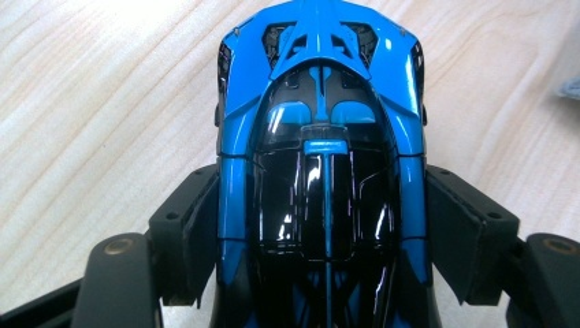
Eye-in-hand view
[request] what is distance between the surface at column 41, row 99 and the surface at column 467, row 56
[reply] In the real scene, the surface at column 41, row 99 and the surface at column 467, row 56 are separated by 19.2 cm, point to point.
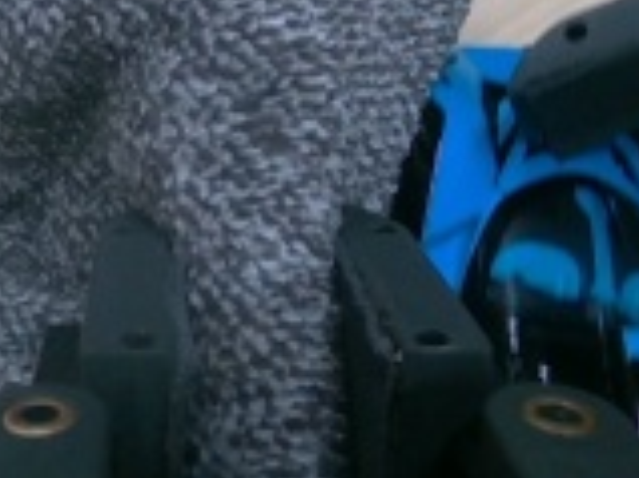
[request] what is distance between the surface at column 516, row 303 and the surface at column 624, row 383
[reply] In the real scene, the surface at column 516, row 303 and the surface at column 624, row 383 are separated by 1.6 cm, point to point.
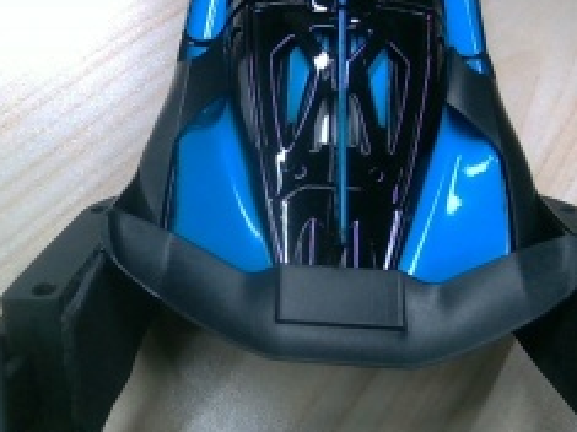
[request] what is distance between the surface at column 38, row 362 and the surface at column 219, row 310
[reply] In the real scene, the surface at column 38, row 362 and the surface at column 219, row 310 are separated by 2.2 cm, point to point.
